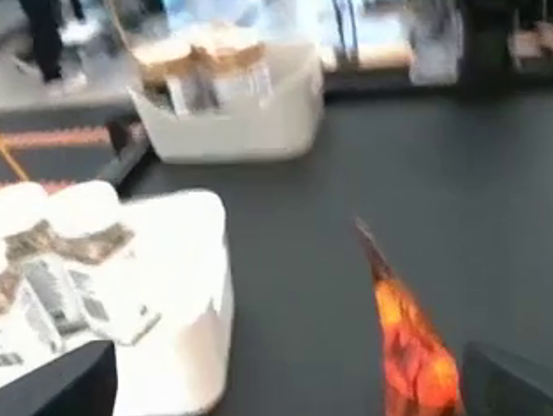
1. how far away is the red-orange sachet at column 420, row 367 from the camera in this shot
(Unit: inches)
11.1 in
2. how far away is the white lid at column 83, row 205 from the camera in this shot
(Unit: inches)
14.3 in
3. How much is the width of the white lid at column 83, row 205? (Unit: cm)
4.4 cm
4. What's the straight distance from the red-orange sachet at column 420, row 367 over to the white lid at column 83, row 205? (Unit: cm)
22.3 cm
